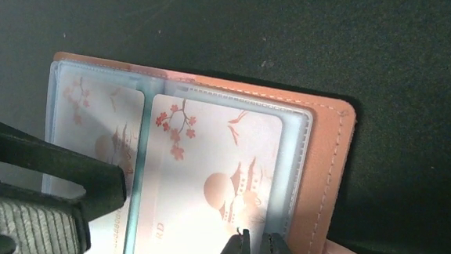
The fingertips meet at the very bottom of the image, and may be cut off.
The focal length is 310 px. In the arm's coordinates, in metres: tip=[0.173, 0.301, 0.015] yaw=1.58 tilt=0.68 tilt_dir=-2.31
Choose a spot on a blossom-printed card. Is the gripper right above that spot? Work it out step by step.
Blossom-printed card: pixel (212, 182)
Spot straight below the gripper: (261, 247)
Gap right in the picture: about -0.018 m
Gap up in the picture: about 0.020 m
Picture right, in the arm's axes = (cos(yaw), sin(yaw)) = (cos(1.58), sin(1.58)) = (-0.009, 1.000)
Picture up, in the arm's axes = (-sin(yaw), cos(yaw)) = (-1.000, -0.009)
Move = gap right * picture right + gap up * picture up = -0.018 * (-0.009, 1.000) + 0.020 * (-1.000, -0.009) = (-0.020, -0.018) m
Goal = tip + move = (0.173, 0.301) + (-0.020, -0.018) = (0.153, 0.283) m
Length of the move = sqrt((-0.020)^2 + (-0.018)^2) = 0.027 m
Lined up (within 0.02 m)? 0.027 >= 0.02, so no
